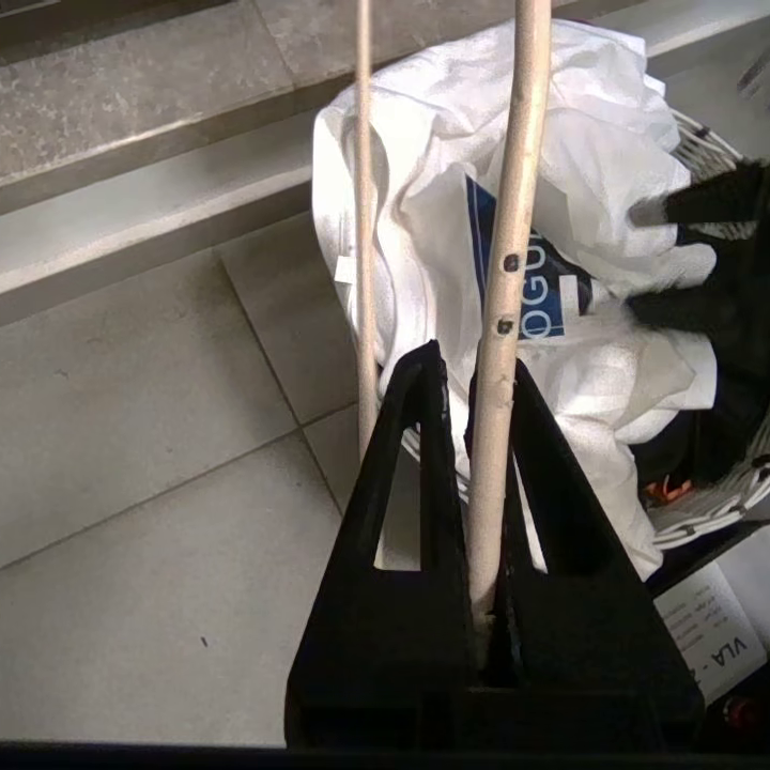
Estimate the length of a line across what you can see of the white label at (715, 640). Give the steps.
Physical size: about 9.8 cm
Opposite edges: (683, 581), (738, 680)
Size in pixels = sqrt((738 - 683)^2 + (680 - 581)^2) = 113 px
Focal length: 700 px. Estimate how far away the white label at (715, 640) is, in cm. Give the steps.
Depth = focal length * physical size / size in pixels = 700 * 9.8 / 113 = 60.7 cm
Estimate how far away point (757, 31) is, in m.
0.995
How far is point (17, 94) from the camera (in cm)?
54.0
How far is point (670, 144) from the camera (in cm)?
54.4
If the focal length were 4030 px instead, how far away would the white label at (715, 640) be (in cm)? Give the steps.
Depth = focal length * physical size / size in pixels = 4030 * 9.8 / 113 = 349.5 cm
